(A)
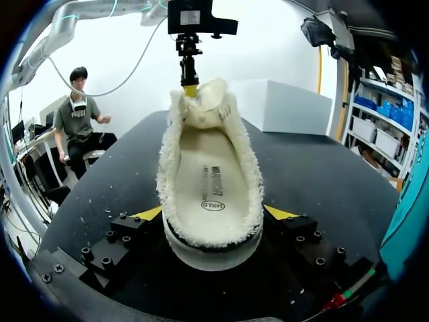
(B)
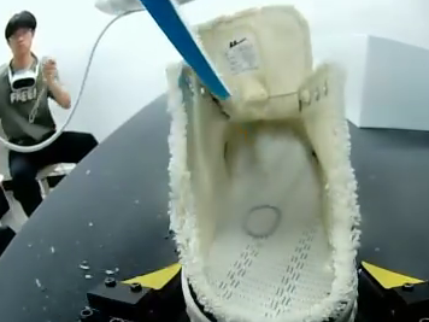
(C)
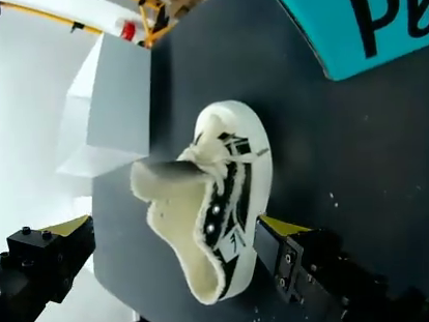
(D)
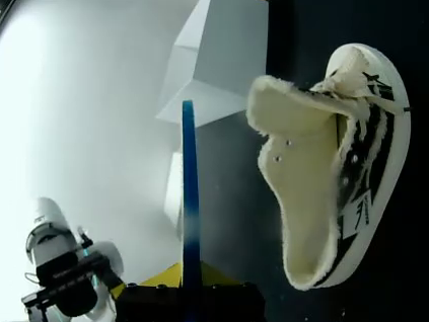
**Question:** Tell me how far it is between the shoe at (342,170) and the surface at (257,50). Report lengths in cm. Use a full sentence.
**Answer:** The vector from the shoe at (342,170) to the surface at (257,50) has a length of 35.5 centimetres.

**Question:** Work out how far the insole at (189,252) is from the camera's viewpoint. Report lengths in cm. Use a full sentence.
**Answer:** The camera is separated from the insole at (189,252) by 9.4 centimetres.

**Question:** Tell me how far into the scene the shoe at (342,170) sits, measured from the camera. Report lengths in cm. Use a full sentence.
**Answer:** The estimated depth of the shoe at (342,170) from the camera is 12.3 centimetres.

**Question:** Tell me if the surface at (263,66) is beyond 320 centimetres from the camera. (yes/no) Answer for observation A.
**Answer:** no

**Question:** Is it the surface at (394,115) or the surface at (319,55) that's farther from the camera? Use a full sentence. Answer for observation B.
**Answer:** Of the pair the surface at (394,115) and the surface at (319,55), the one farther out is the surface at (319,55).

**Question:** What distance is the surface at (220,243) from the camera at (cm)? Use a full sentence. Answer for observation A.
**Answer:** The surface at (220,243) has a depth from the camera of 6.4 centimetres.

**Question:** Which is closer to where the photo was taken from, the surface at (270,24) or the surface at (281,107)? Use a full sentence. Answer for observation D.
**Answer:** The nearer to the camera, of the surface at (270,24) and the surface at (281,107), is the surface at (281,107).

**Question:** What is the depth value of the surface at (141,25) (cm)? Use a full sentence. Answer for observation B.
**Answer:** The distance from the camera to the surface at (141,25) is 136.9 centimetres.

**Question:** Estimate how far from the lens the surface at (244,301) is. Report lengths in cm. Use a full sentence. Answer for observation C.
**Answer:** Along the camera's viewing axis, the surface at (244,301) is 25.5 centimetres out.

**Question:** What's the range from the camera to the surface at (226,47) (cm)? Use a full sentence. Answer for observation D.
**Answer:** The range from the camera to the surface at (226,47) is 36.3 centimetres.

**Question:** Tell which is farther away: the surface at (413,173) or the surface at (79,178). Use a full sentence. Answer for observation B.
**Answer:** When the surface at (413,173) and the surface at (79,178) are compared by camera distance, the farther is the surface at (79,178).

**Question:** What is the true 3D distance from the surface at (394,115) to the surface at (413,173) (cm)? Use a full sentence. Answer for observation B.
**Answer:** As the crow flies, the surface at (394,115) to the surface at (413,173) is 16.5 centimetres.

